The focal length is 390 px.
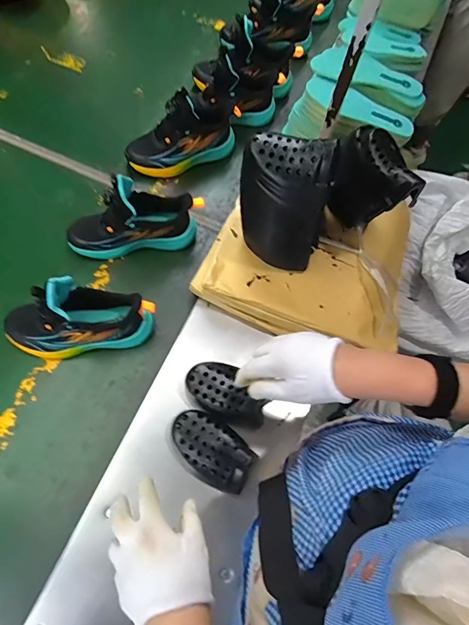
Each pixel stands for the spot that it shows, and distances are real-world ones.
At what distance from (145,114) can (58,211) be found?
288mm

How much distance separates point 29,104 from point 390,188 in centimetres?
75.9

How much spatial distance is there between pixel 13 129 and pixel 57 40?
269 mm

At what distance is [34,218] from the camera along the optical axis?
73.5cm

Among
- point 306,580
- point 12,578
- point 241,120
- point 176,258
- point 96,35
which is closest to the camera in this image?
point 306,580

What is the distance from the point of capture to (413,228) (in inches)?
35.16

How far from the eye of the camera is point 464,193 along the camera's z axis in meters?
0.907

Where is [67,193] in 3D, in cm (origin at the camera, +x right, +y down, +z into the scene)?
(-32.0, -22.8, 74.4)

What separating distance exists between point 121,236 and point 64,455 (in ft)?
1.147

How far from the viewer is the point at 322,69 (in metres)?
0.695

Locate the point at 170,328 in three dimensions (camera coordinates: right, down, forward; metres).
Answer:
(-0.108, 0.027, 0.653)

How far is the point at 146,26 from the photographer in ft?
3.000

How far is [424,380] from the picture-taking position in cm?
36.7

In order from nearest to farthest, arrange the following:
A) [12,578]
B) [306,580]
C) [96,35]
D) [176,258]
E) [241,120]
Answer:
[306,580] → [12,578] → [176,258] → [241,120] → [96,35]

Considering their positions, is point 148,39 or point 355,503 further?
point 148,39

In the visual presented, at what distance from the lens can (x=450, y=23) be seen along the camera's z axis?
1.112m

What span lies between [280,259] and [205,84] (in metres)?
0.473

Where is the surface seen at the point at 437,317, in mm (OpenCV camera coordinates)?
(463, 11, 887)

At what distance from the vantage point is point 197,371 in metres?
0.576

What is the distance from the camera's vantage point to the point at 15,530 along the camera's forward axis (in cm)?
53.3

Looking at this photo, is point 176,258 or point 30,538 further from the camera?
point 176,258

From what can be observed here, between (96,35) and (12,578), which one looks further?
(96,35)

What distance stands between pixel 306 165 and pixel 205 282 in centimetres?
22.9
